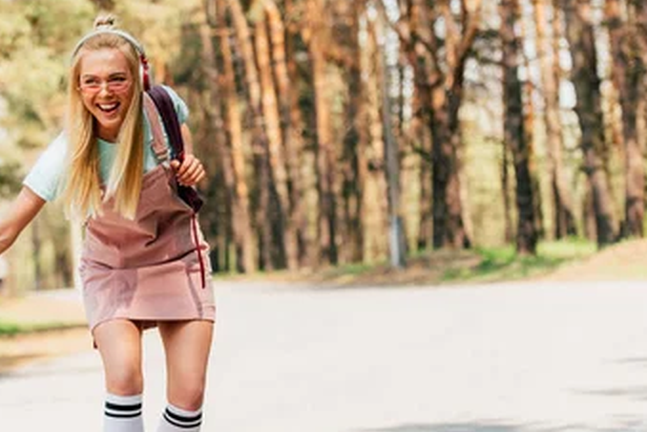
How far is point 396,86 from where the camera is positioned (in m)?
73.9

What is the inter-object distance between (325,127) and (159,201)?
5700 centimetres

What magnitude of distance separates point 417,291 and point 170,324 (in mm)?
30796

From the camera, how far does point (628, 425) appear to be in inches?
457

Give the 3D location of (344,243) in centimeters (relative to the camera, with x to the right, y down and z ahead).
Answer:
(85, 112, 7892)

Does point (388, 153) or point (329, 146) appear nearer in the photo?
point (388, 153)

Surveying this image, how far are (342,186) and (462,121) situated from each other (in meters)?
11.1

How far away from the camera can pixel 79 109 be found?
6.79 meters

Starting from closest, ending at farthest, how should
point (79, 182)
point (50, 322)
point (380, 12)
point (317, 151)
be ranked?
point (79, 182)
point (50, 322)
point (380, 12)
point (317, 151)

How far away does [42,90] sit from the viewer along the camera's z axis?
36471 millimetres

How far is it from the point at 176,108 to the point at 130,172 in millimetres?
367

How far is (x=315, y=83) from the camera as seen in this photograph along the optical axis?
207 ft

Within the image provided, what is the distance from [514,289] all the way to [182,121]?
2747cm

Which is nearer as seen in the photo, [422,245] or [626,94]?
[626,94]

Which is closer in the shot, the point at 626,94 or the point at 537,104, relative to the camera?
the point at 626,94

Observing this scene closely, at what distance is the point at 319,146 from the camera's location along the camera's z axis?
64.3m

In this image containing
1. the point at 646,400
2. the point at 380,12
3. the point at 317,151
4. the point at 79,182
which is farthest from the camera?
the point at 317,151

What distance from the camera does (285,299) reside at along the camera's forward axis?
4060 centimetres

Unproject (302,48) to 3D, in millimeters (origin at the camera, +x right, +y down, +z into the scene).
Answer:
(-757, -5990, 70271)

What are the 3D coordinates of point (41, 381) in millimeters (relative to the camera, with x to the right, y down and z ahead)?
(-3005, 1756, 20648)

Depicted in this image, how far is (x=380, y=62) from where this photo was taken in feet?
163

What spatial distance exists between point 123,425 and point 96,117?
43.5 inches

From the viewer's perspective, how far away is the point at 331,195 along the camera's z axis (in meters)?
66.0
